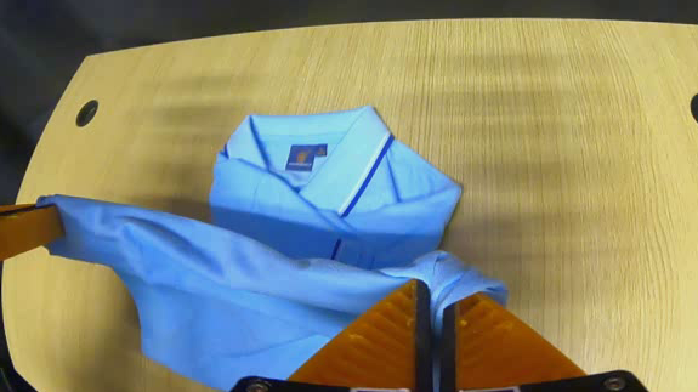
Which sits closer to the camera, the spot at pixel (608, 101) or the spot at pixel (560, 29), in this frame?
the spot at pixel (608, 101)

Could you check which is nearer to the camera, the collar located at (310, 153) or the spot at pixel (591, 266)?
the spot at pixel (591, 266)

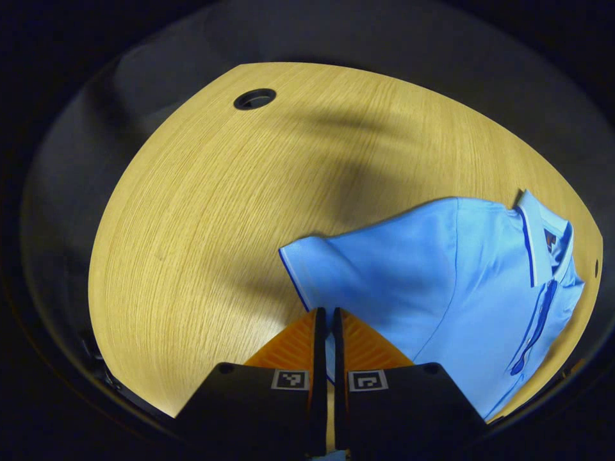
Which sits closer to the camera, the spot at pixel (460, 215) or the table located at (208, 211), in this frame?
the spot at pixel (460, 215)

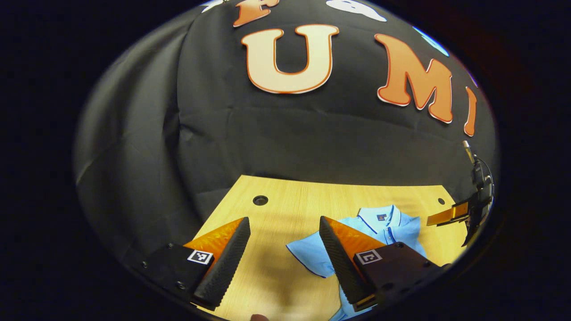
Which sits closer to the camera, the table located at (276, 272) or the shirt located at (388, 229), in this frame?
the table

